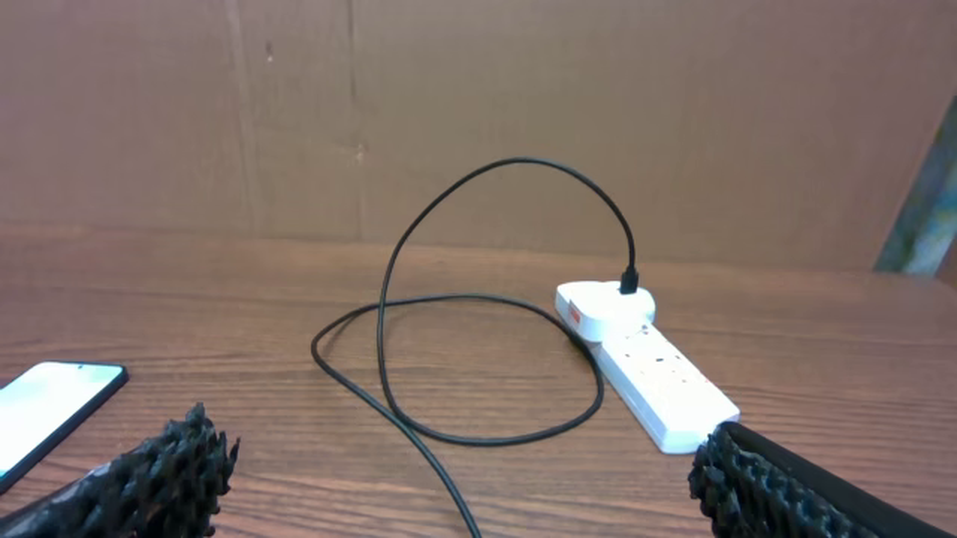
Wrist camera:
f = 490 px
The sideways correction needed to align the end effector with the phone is 306 mm left.
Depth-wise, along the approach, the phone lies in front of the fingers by 208 mm.
